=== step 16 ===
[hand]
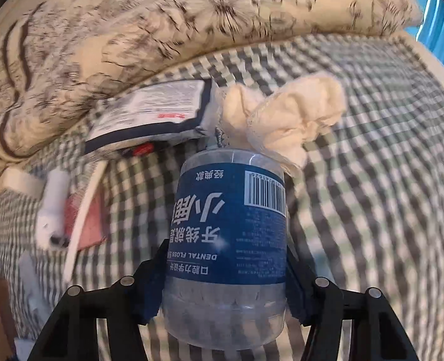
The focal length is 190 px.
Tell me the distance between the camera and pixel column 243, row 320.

about 6.0 centimetres

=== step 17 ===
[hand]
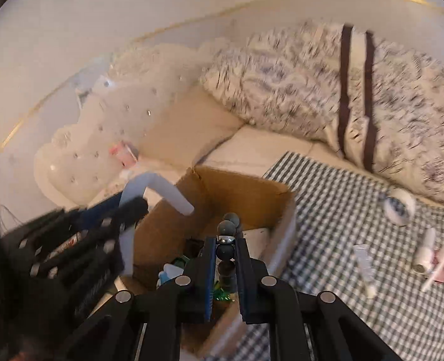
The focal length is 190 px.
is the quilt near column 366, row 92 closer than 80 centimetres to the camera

yes

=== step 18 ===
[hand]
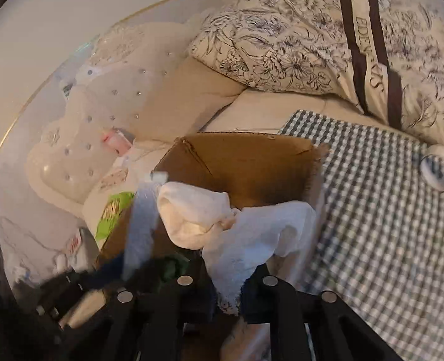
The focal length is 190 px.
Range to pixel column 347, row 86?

about 31.2 centimetres

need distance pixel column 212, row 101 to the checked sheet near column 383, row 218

about 56.1 centimetres

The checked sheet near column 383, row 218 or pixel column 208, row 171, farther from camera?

pixel column 208, row 171

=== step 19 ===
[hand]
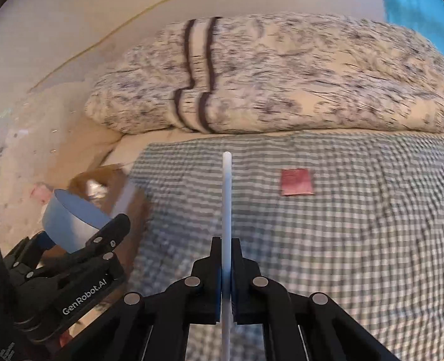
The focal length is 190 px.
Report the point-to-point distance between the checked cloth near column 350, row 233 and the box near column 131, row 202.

about 43.1 centimetres

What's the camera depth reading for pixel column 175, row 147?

about 58.1 centimetres

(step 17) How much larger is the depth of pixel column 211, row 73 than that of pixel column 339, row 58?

about 23.2 centimetres

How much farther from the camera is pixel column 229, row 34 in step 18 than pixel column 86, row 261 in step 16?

34.0 centimetres

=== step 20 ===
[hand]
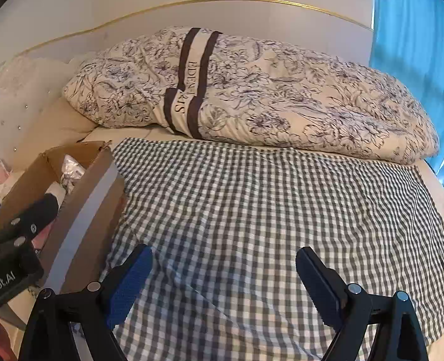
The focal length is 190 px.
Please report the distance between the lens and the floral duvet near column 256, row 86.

about 64.4 centimetres

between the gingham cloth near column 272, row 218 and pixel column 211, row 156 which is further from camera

pixel column 211, row 156

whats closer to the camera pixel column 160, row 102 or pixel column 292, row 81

pixel column 160, row 102

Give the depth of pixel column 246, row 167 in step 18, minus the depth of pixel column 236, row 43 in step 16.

7.8 centimetres

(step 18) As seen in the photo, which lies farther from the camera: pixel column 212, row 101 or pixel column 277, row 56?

pixel column 212, row 101

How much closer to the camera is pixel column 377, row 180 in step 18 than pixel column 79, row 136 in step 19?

50.9 centimetres

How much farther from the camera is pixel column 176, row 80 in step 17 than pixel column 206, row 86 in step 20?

32.8 centimetres

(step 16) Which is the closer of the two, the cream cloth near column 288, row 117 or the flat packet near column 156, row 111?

the cream cloth

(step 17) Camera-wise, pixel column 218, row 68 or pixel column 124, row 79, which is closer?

pixel column 218, row 68

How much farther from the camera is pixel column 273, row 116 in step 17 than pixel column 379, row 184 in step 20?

18.5 centimetres

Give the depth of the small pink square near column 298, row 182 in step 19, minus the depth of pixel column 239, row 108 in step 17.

-31.1 centimetres

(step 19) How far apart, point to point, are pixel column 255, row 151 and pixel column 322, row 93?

about 23.2 centimetres

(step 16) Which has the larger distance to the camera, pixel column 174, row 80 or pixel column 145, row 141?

pixel column 174, row 80

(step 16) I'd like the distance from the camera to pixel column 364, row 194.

about 11.2 centimetres

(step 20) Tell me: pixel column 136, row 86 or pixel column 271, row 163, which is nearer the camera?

pixel column 271, row 163

